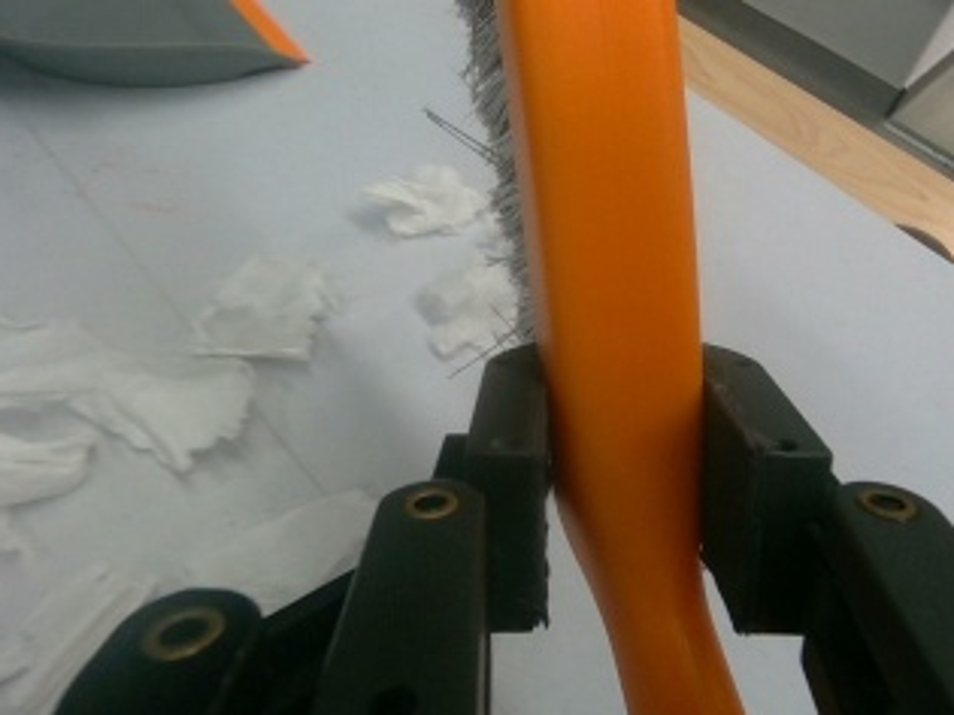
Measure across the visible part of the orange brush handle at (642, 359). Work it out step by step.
True span: about 2.1 cm
Opposite edges: (547, 369), (701, 354)
Apparent span = sqrt((701 - 547)^2 + (369 - 354)^2) = 155 px
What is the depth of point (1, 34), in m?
0.293
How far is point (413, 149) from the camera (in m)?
0.329
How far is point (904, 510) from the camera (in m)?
0.070
